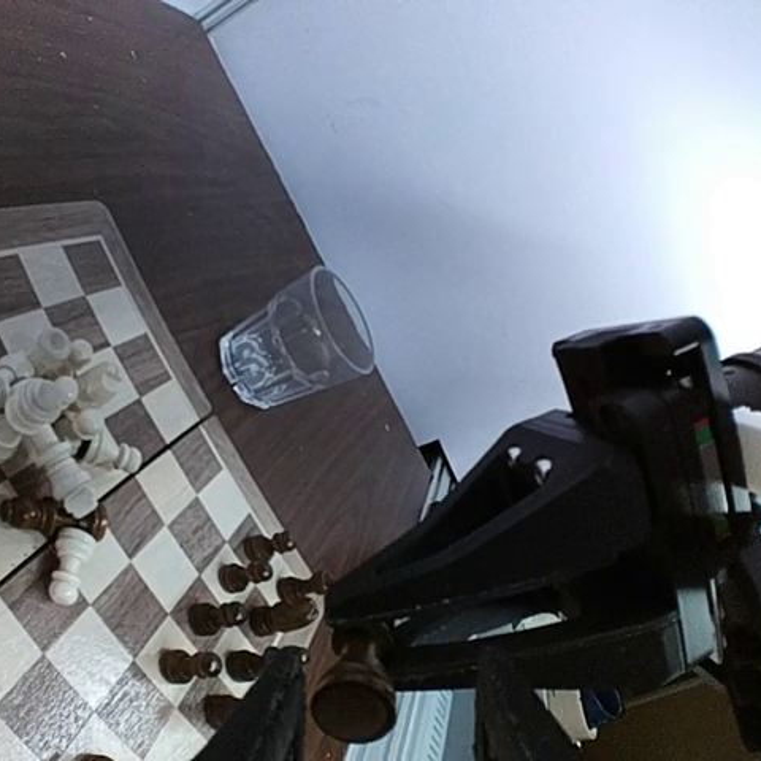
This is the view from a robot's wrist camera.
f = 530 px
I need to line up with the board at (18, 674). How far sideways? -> Left by 12.7 centimeters.
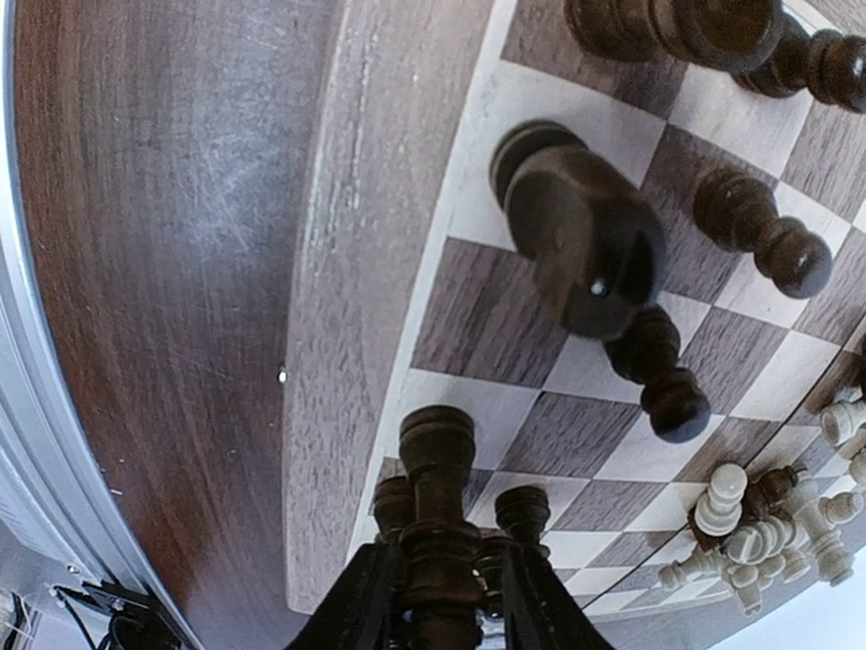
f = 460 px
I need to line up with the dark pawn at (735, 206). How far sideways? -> Right by 4.8 centimeters.
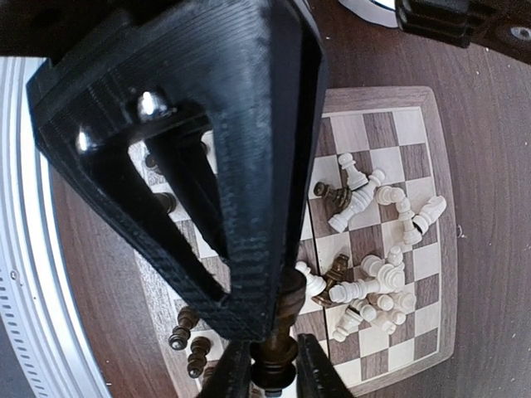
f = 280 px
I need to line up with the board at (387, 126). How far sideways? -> Right by 9.8 centimeters.
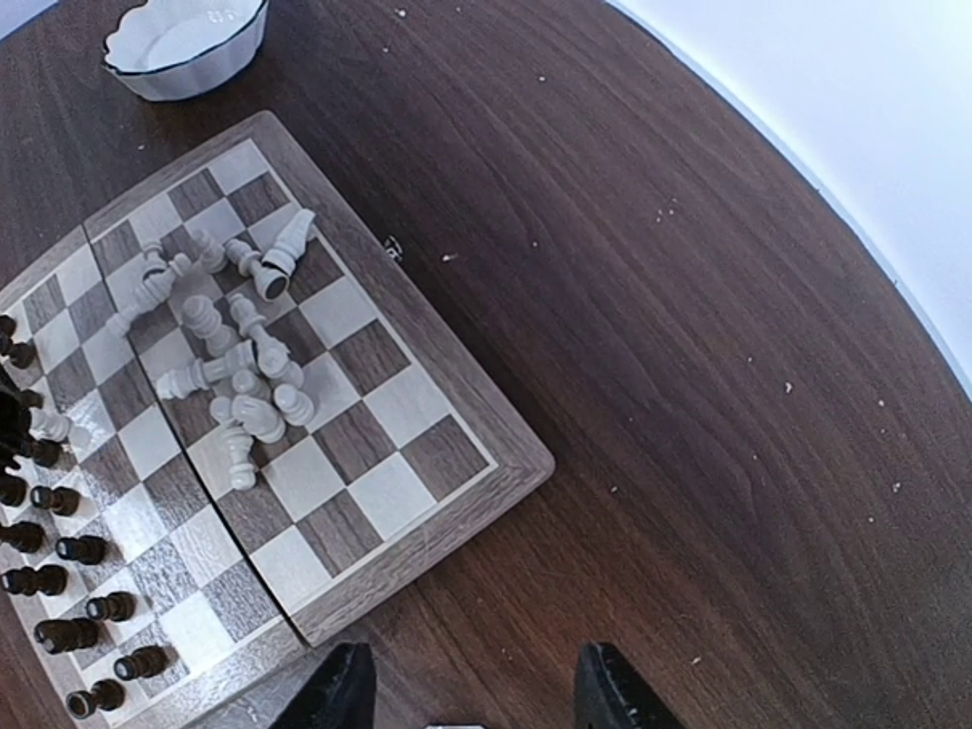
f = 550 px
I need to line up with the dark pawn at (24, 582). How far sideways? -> Left by 20.8 centimeters.
